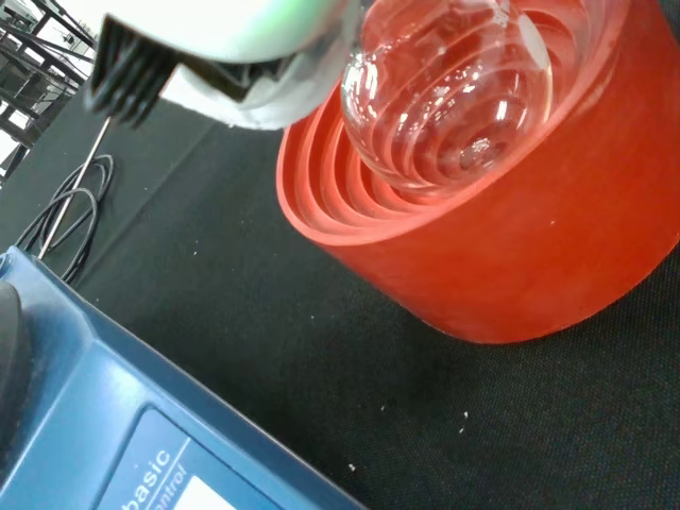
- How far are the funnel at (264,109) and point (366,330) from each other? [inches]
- Not in view.
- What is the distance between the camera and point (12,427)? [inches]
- 6.6 inches.
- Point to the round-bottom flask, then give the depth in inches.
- (446,96), 5.6 inches
